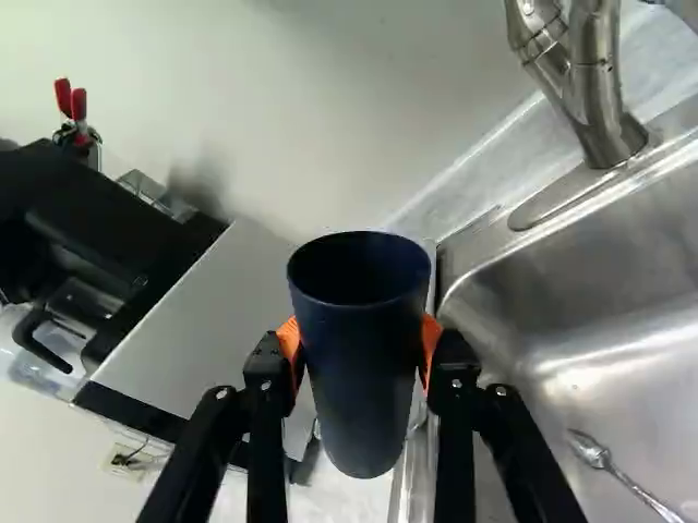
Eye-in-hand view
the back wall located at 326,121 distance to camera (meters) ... 0.43
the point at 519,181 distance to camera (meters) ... 0.40
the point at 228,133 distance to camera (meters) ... 0.48
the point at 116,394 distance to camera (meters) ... 0.30
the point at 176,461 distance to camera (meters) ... 0.09
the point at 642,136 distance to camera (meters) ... 0.25
